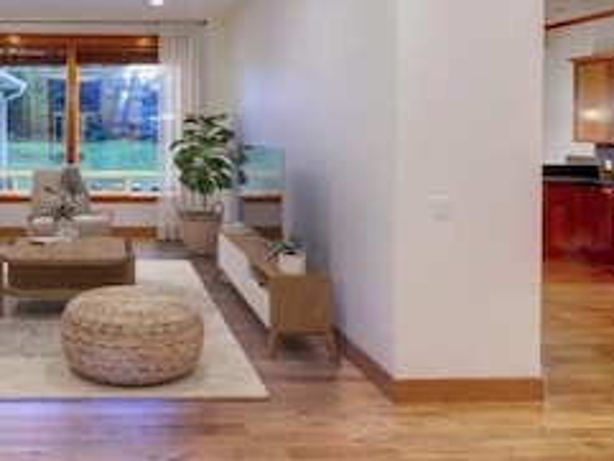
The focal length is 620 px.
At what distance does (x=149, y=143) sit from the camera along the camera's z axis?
7746 millimetres

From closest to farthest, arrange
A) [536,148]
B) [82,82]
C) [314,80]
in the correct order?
1. [536,148]
2. [314,80]
3. [82,82]

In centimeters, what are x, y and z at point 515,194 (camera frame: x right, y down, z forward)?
(98, -22, 365)

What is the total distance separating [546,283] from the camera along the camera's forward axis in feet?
22.2

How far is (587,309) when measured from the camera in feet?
19.5

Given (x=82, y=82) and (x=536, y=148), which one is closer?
(x=536, y=148)

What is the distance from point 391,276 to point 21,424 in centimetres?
201

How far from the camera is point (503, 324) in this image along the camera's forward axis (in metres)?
3.74

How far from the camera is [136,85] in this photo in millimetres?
7550

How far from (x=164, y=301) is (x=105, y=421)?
786 millimetres

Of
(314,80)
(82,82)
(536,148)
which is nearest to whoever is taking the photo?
(536,148)

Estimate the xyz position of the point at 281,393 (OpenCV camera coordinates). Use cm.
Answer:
(-20, 84, 357)

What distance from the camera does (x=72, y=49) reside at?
7117 millimetres

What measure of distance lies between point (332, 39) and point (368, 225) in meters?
1.28

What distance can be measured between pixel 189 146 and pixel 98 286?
242 centimetres

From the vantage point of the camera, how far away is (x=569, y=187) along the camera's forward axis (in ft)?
25.9

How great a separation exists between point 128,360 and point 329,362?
4.28 feet

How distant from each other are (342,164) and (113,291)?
5.42 feet

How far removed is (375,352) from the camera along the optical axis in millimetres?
3822

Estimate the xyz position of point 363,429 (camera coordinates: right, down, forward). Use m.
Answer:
(0.18, 0.90, 3.29)

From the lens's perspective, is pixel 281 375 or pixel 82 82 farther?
pixel 82 82

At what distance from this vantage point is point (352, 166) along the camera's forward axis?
3.98 m
